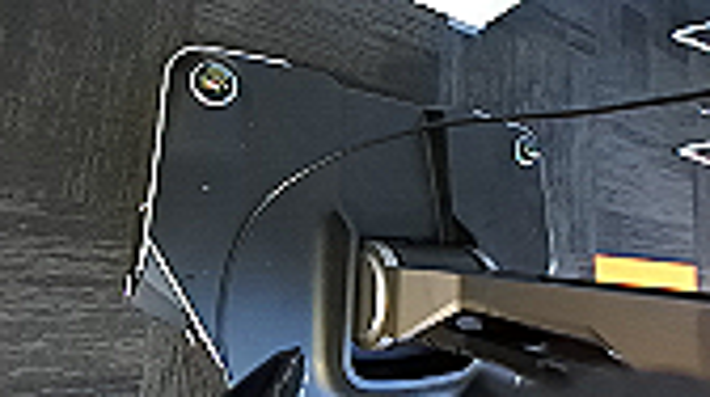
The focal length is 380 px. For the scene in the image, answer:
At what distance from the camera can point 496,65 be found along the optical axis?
1061 mm

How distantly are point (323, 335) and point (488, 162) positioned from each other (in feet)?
1.345

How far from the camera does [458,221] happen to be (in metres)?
0.590

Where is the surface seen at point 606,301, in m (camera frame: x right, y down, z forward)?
(0.154, 0.056, 0.227)

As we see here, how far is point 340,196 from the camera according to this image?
504mm

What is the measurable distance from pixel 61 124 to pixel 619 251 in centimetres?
153.0

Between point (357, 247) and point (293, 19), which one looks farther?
point (293, 19)

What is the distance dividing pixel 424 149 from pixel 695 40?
167.5cm

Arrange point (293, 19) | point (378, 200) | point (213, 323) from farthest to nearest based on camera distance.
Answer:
1. point (293, 19)
2. point (378, 200)
3. point (213, 323)

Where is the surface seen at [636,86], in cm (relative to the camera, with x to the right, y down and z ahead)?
(104.0, -44.6, 136.7)

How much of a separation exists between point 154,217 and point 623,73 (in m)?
1.583

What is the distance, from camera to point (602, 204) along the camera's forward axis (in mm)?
1220

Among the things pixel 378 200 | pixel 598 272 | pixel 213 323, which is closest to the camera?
pixel 213 323

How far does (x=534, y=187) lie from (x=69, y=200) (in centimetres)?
79.6

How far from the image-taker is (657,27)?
1.465 m

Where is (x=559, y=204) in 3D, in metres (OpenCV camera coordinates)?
(0.626, -0.013, 1.125)

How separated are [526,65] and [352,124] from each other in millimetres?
792

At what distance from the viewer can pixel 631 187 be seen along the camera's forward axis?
51.41 inches

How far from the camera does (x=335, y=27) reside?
847mm

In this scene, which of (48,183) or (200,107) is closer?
(200,107)

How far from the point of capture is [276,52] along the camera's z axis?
0.782m

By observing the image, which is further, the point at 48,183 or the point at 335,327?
the point at 48,183

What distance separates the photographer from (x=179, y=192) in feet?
1.362
